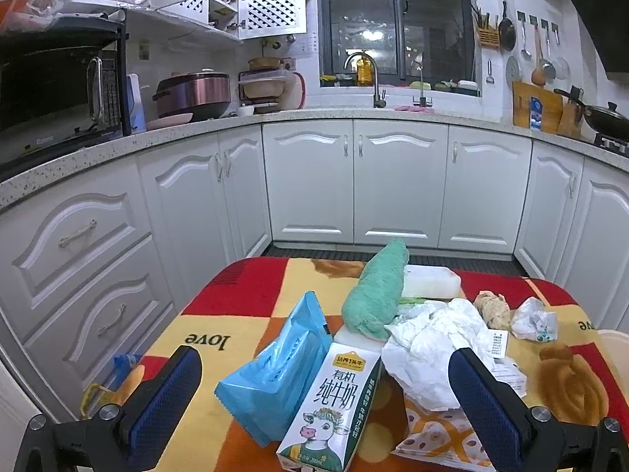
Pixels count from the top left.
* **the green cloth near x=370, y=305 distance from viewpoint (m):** 0.275
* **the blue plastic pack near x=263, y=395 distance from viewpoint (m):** 0.189
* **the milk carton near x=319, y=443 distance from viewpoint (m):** 0.175
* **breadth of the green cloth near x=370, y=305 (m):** 0.044
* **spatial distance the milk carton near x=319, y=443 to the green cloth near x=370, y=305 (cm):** 13.8
